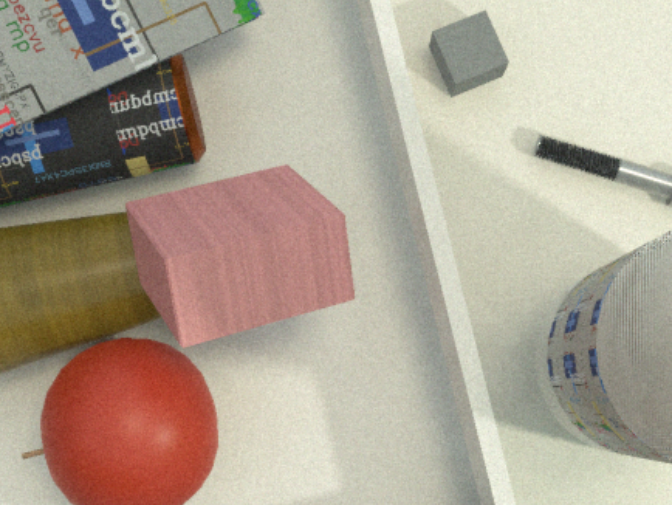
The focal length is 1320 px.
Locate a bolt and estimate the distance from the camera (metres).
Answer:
[621, 171], 0.612 metres

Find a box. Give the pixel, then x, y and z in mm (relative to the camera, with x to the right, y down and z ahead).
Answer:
(240, 253), at (-35, 0, 499)

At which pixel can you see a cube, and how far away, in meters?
(468, 53), 0.606 meters

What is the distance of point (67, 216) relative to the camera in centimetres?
62.4

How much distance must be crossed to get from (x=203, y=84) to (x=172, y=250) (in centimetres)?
15.6

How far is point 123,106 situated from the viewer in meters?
0.575

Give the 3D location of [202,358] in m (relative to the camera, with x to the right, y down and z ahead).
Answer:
(-0.061, 0.049, 0.616)

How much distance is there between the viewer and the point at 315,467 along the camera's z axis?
2.001ft

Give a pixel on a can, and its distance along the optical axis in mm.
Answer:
(65, 149), 577 mm

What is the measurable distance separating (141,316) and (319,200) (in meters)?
0.103

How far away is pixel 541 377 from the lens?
0.602 m

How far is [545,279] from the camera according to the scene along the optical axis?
2.039ft

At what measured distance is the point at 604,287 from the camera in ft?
1.561

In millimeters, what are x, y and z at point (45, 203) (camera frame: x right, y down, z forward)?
(-134, -23, 624)

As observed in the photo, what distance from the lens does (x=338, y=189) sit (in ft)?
2.048

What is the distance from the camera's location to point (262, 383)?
61.4cm
